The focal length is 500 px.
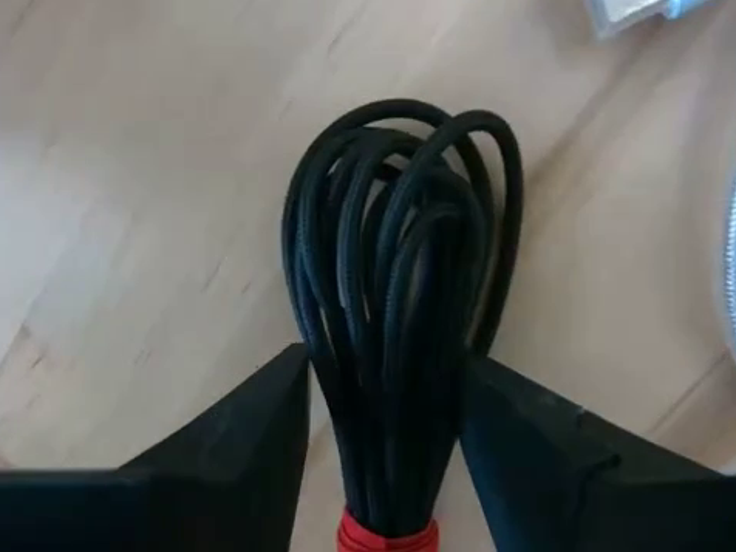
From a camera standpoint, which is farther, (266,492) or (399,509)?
(399,509)

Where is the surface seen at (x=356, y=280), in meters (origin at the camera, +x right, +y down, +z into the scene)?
(-0.002, 0.001, 0.089)

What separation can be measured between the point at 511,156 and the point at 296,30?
47 mm

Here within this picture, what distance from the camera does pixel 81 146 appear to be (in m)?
0.099

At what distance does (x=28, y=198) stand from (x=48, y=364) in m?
0.037

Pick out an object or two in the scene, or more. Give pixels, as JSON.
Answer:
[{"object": "red tie", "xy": [370, 545]}]

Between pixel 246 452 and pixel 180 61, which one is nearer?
pixel 246 452

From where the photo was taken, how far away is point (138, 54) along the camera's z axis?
0.095 metres

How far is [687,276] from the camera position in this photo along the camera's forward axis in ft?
0.337

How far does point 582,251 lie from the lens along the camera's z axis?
102 millimetres

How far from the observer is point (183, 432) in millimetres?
66

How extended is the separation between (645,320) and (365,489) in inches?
2.58

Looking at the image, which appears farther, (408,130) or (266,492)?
(408,130)

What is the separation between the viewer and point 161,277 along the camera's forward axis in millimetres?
103

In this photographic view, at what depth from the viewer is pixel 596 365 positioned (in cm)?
10.6

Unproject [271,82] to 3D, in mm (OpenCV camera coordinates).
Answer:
(-19, -37, 96)

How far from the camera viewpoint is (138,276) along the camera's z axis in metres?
0.103

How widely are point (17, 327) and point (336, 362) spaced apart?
2.87 inches
